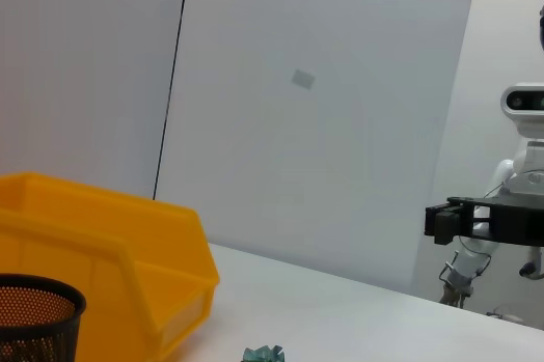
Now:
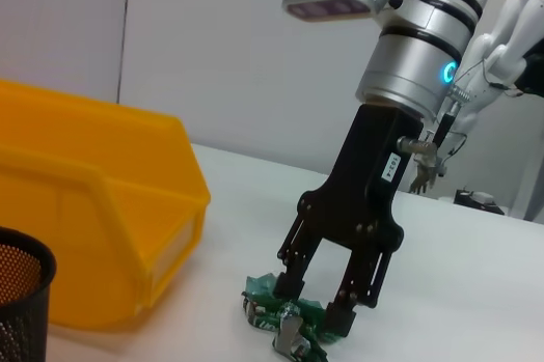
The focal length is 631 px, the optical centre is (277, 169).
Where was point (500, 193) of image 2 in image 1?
[532, 318]
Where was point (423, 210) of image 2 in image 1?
[420, 309]
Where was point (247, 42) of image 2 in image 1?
[266, 157]
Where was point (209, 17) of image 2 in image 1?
[234, 135]
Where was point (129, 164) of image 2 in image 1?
[153, 249]
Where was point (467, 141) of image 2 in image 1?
[495, 264]
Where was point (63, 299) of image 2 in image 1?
[89, 352]
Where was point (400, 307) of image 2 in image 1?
out of view
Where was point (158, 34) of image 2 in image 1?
[190, 150]
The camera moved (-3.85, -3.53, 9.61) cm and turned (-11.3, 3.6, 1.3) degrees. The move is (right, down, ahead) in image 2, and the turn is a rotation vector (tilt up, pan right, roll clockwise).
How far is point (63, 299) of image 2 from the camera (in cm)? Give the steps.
In image 1: (89, 352)
Lens distortion: small
Corrected for the turn = (89, 352) rotated by (11.3, -3.6, -1.3) degrees = (56, 230)
Disparity in y = 230 - 299 = -69 px
Pixels from centre = 230 - 169 = 61 px
Depth = (focal length * move down - pixels from centre * move ahead) / disparity = (631 * (-3.53) - 61 * 9.61) / (-69) = (-2227.43 - 586.21) / (-69) = -2813.64 / (-69) = 40.8 cm
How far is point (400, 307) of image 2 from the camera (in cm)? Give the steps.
In image 1: out of view, so can't triangulate
Estimated depth ≈ 51.6 cm
